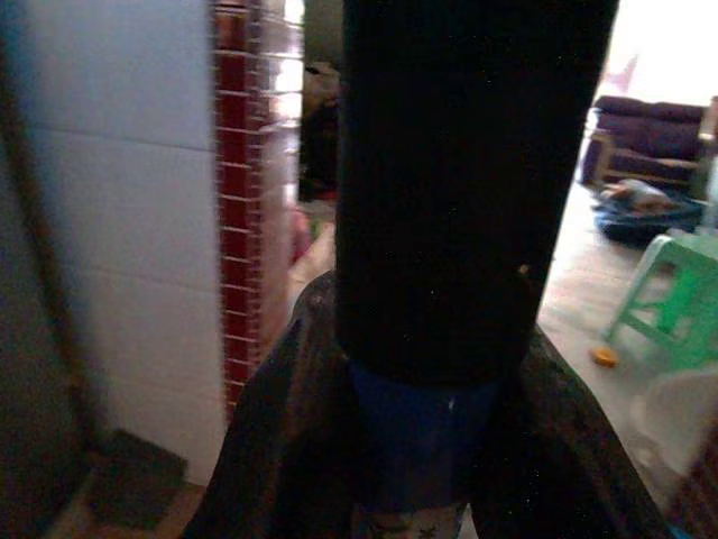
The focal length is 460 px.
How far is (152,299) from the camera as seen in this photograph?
804mm

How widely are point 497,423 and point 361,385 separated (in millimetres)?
21

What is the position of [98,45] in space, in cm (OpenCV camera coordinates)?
(-36.9, -30.5, 64.3)

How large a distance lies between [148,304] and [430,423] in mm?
845

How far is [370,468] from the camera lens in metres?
0.066

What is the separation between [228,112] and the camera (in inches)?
24.68

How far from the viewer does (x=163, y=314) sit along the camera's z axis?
0.810m

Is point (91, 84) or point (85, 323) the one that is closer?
point (91, 84)

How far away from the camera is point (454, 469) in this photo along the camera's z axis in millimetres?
67

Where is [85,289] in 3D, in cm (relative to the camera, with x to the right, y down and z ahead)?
(-50.3, 4.9, 83.5)

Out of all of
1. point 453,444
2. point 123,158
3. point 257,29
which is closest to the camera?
point 453,444

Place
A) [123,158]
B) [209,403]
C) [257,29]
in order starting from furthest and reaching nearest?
[209,403] > [123,158] > [257,29]

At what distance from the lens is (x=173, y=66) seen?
62.6cm

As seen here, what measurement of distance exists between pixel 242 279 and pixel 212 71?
0.305 metres

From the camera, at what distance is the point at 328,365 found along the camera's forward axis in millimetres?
61

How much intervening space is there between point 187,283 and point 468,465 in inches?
30.13

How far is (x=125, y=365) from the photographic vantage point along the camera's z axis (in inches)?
34.77

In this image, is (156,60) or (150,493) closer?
(156,60)

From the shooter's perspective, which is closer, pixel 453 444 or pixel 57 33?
pixel 453 444

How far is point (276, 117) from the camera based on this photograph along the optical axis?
2.275ft

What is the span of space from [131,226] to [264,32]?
380mm

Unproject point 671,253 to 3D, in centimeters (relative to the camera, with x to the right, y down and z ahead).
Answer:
(97.4, -2.9, 143.6)

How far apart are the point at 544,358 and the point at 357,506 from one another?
0.037 m
